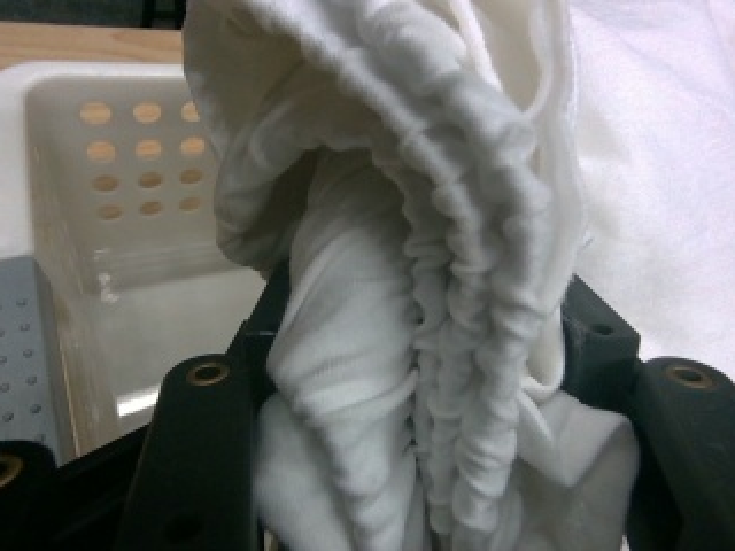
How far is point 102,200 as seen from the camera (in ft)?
0.595

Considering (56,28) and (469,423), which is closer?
(469,423)

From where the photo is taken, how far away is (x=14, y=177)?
122 mm

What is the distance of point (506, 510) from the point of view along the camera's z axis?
2.69 inches

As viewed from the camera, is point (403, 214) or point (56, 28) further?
point (56, 28)

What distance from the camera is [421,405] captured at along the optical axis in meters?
0.071

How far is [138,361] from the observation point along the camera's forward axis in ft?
0.613

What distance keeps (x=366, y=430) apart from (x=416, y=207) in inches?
1.23

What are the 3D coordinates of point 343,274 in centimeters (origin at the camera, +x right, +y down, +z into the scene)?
(-0.4, 0.0, 7.4)

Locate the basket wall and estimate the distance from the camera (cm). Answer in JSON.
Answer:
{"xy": [24, 173], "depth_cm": 12.4}

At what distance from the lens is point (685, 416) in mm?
62

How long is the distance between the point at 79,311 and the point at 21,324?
2.44 inches

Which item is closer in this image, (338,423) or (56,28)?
(338,423)

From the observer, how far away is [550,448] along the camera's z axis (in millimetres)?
67

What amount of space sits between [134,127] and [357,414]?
14.1cm

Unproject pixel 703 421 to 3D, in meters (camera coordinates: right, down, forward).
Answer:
(0.042, 0.018, 0.061)

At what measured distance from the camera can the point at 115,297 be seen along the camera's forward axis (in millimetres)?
197

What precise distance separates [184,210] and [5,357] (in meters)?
0.111
